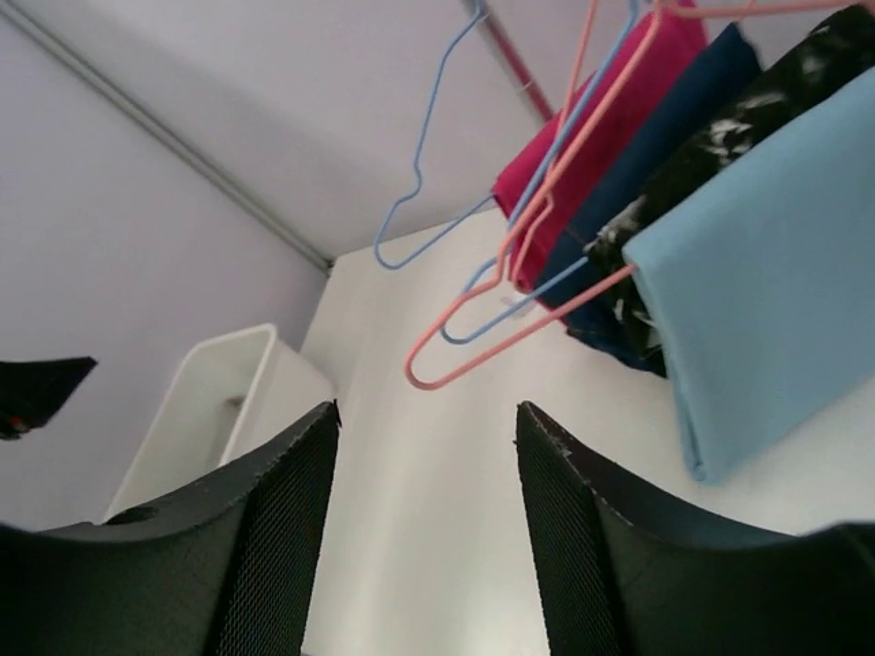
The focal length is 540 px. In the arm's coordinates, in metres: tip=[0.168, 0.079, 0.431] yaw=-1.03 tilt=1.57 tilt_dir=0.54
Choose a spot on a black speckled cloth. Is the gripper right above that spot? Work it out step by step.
Black speckled cloth: at (837, 51)
Spot straight below the gripper: (741, 641)
Offset right in the image ≈ 0.200 m
Offset up in the image ≈ 0.263 m
Image right, in the arm's axes = (cos(yaw), sin(yaw)) = (cos(-1.03), sin(-1.03)) = (0.515, -0.857)
Image up, in the arm's axes = (-sin(yaw), cos(yaw)) = (0.857, 0.515)
Move = offset right × image right + offset up × image up = 0.200 × (0.515, -0.857) + 0.263 × (0.857, 0.515) = (0.328, -0.036) m
Target = tip + move = (0.168, 0.079) + (0.328, -0.036) = (0.496, 0.043) m
Distance to move = √(0.328² + (-0.036)²) = 0.330 m
Lined up (within 0.02 m)? 0.330 ≥ 0.02, so no
